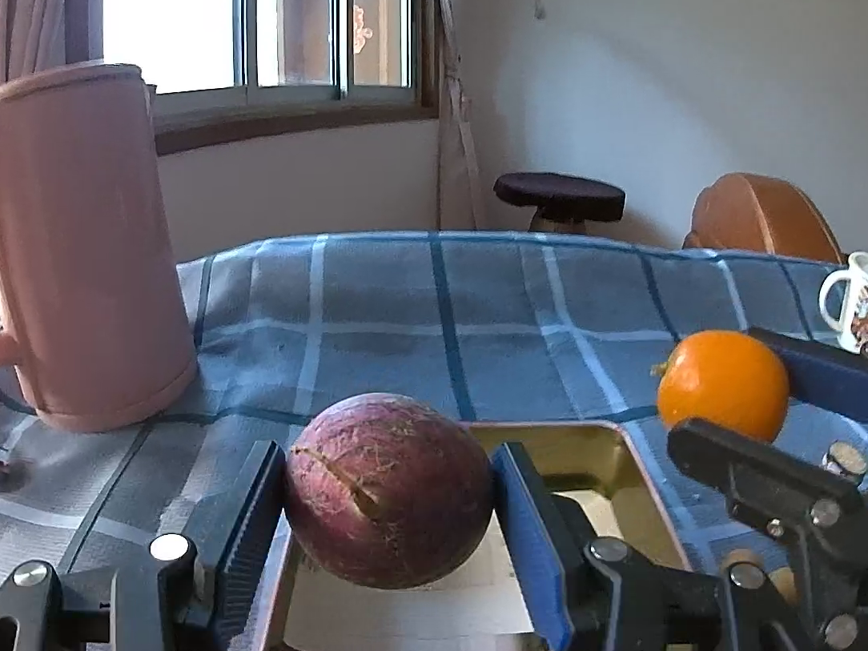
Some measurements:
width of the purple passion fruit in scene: 0.045 m
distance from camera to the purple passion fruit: 0.093 m
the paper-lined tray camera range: 0.216 m
